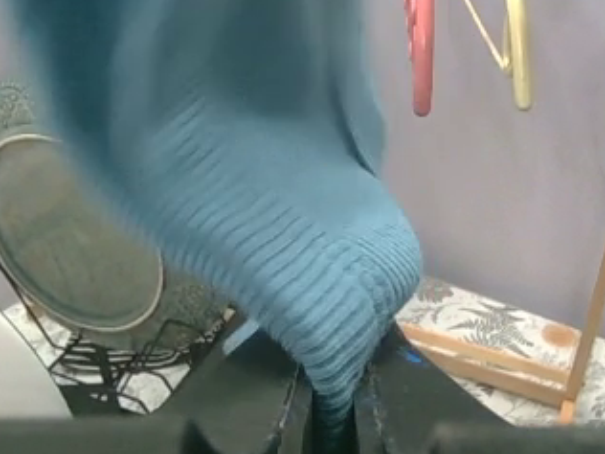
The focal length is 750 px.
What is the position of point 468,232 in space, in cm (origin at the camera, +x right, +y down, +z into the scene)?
(21.0, 0.7, 94.3)

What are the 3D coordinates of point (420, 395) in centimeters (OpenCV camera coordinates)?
(1.4, 1.9, 8.6)

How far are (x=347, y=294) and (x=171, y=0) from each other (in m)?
0.049

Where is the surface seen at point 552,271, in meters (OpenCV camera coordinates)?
(0.304, 0.053, 0.900)

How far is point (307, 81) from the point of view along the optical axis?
12.4 centimetres

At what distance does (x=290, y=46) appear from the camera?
4.73 inches

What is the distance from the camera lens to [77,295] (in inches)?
20.20

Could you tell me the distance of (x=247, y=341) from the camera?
105 mm

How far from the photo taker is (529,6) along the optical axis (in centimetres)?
76.5

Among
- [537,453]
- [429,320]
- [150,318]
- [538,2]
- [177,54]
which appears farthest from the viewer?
[429,320]

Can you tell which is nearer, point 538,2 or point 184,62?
point 184,62

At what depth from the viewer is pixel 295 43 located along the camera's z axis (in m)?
0.120

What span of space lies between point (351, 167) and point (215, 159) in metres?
0.025

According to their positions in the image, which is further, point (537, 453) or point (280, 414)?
point (280, 414)

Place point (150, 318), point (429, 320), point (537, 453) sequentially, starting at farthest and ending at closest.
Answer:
1. point (429, 320)
2. point (150, 318)
3. point (537, 453)

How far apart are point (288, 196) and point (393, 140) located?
33.04 inches

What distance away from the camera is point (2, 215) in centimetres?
50.4

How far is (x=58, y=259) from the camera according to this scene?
0.502m

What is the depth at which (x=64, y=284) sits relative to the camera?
1.681 ft

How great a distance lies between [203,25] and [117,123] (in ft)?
0.064

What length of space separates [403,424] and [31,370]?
11.90 inches

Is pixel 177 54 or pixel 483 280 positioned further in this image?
pixel 483 280

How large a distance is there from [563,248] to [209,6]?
0.835 meters
